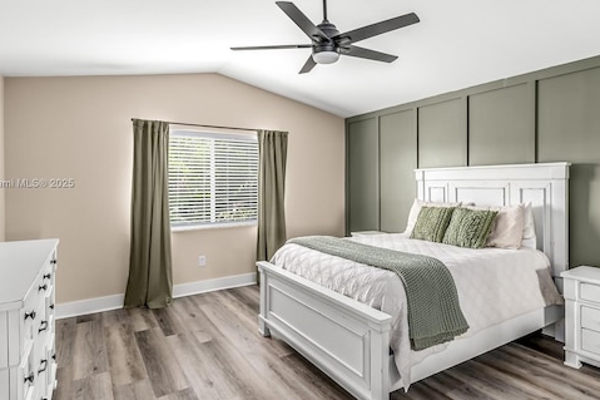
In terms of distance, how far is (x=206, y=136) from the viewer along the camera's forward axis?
4.86 meters

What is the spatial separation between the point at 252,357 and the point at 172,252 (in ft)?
6.66

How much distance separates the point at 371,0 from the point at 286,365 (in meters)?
2.73

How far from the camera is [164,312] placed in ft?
13.8

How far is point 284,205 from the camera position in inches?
211

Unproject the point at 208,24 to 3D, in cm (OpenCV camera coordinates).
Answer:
(-73, -141, 308)

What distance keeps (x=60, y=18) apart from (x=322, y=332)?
9.10 ft

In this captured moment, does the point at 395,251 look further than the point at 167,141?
No

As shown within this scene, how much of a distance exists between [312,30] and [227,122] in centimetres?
281

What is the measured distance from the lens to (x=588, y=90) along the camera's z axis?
3105 millimetres

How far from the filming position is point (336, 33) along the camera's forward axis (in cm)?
238

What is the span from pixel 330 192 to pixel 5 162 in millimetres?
3842

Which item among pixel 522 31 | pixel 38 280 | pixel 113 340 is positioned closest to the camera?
pixel 38 280

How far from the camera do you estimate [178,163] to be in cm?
472

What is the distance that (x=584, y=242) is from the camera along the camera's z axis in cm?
321

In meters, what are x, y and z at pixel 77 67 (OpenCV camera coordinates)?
(-2.14, -1.28, 3.76)

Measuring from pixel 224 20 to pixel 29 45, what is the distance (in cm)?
152

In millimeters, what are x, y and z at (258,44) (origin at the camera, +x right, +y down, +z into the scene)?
(-383, -1453, 3585)

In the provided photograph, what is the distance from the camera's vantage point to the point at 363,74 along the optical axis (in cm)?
414

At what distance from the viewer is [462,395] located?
8.22 feet

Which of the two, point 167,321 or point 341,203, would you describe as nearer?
point 167,321

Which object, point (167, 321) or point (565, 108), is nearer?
point (565, 108)

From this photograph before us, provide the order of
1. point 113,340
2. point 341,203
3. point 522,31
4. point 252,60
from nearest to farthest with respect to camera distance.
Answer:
point 522,31 → point 113,340 → point 252,60 → point 341,203
